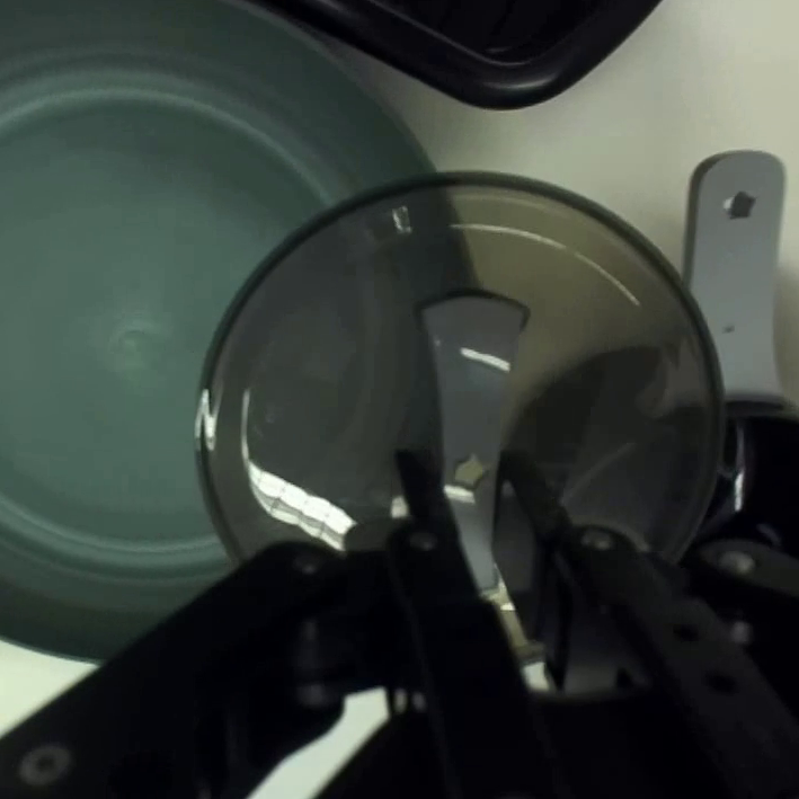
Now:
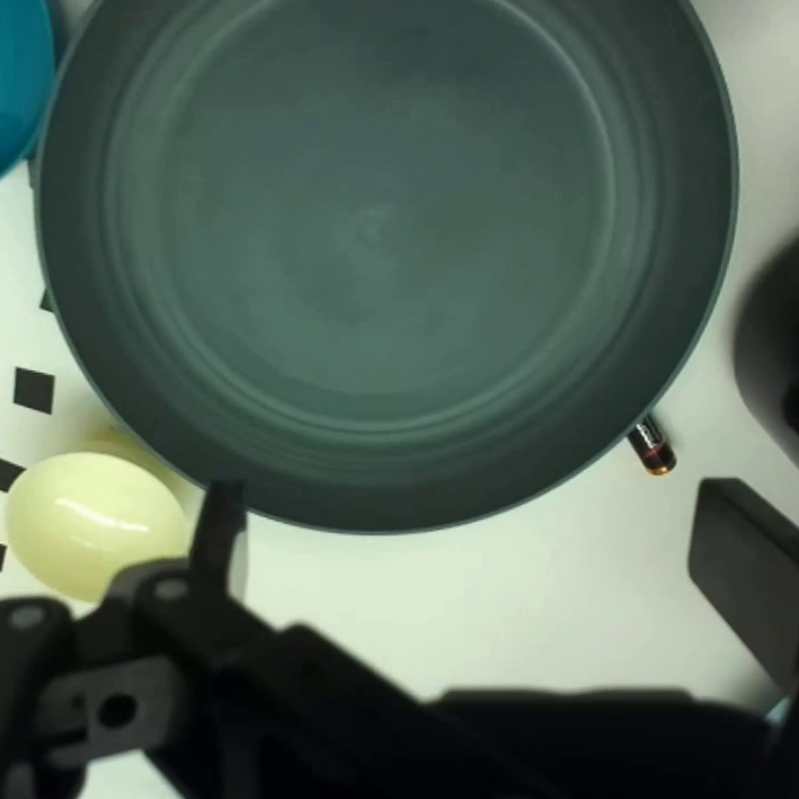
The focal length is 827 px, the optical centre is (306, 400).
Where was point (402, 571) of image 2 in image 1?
hidden
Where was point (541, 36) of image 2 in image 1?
[283, 158]
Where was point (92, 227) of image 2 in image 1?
out of view
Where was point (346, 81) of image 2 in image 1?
[91, 195]
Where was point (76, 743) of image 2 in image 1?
on the gripper
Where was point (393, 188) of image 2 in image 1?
[150, 303]
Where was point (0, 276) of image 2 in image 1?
out of view
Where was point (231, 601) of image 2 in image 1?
on the gripper
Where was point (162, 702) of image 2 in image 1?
on the gripper
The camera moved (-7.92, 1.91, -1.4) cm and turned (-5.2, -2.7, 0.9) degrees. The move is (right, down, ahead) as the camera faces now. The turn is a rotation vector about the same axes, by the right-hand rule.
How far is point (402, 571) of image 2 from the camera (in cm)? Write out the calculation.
Same point in image 1: hidden, so can't triangulate
Estimated depth ≈ 41.4 cm
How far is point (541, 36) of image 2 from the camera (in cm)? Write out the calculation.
Same point in image 1: (283, 158)
Lens distortion: small
With the camera's turn undone = (283, 158) rotated by (5.2, 2.7, -0.9) degrees = (317, 74)
Shift in x = 317 - 541 = -224 px
Pixels from centre = 317 - 306 = 11 px
Depth = (focal length × move right - pixels from centre × move ahead) / shift = (827 × (-7.92) - 11 × (-1.4)) / (-224) = (-6549.84 - (-15.4)) / (-224) = -6534.44 / (-224) = 29.2 cm
